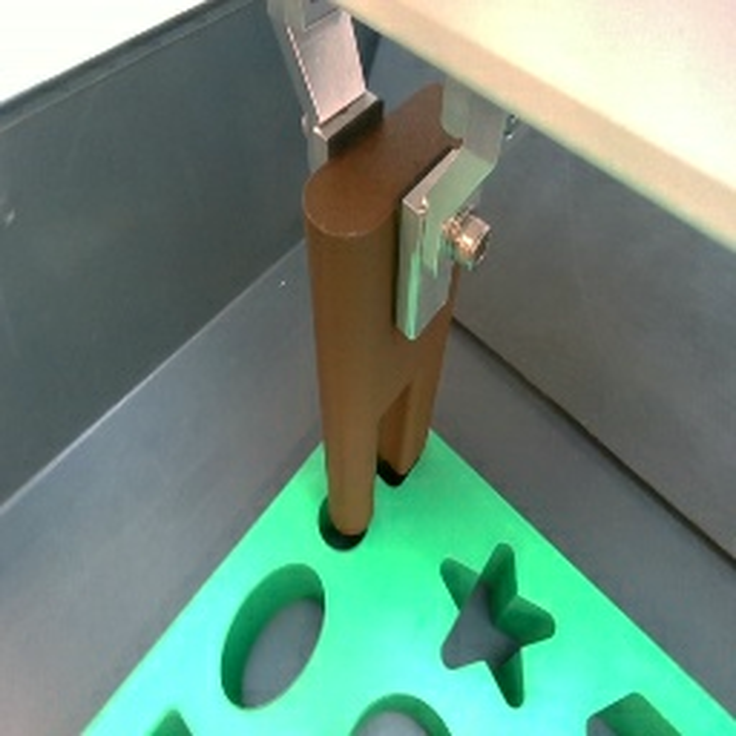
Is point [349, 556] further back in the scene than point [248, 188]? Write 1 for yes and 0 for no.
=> 0
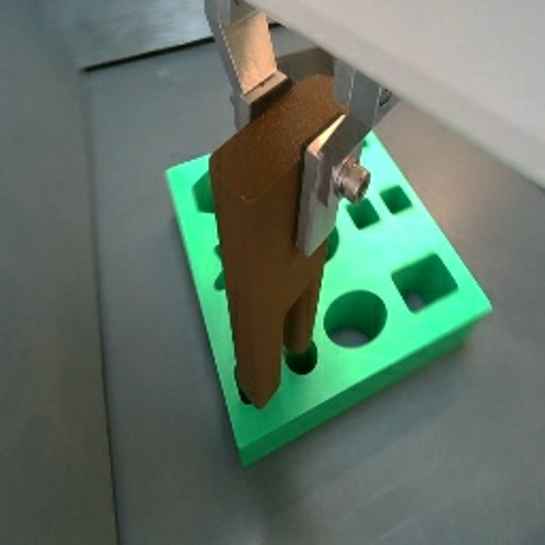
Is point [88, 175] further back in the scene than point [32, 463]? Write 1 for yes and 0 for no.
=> 1
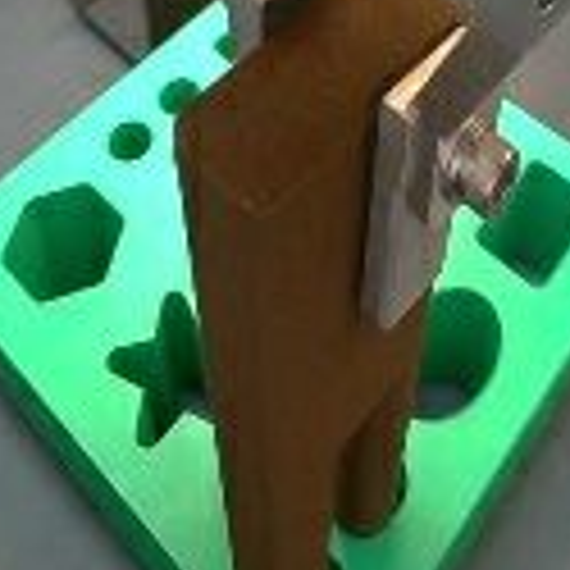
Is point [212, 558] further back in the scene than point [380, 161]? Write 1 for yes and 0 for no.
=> 1
